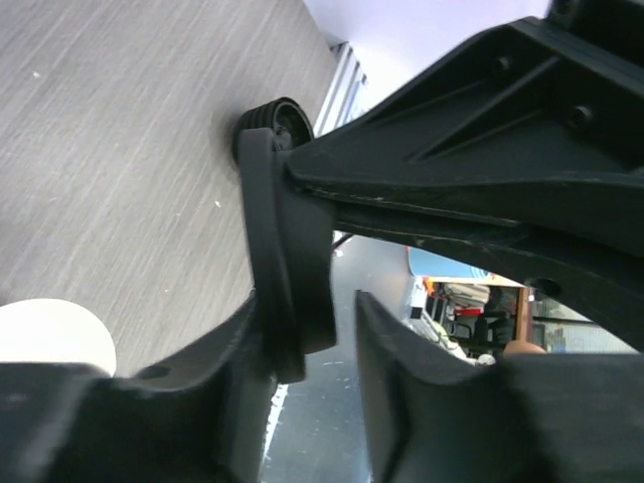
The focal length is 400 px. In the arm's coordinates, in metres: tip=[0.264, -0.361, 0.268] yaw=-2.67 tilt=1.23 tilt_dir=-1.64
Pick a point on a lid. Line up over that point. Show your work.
Lid: pixel (55, 337)
Where the gripper would land: (314, 291)
Error right in the picture: about -0.022 m
Error up in the picture: about -0.030 m
Picture right, in the arm's axes = (cos(yaw), sin(yaw)) = (cos(-2.67), sin(-2.67)) = (-0.891, -0.454)
Picture up, in the arm's axes = (-sin(yaw), cos(yaw)) = (0.454, -0.891)
Move = error right * picture right + error up * picture up = -0.022 * (-0.891, -0.454) + (-0.030) * (0.454, -0.891) = (0.006, 0.037) m
Target = tip + move = (0.264, -0.361) + (0.006, 0.037) = (0.270, -0.324) m
Length of the move = sqrt(0.006^2 + 0.037^2) = 0.037 m
Lined up to begin with (within 0.02 m)? 0.037 >= 0.02, so no
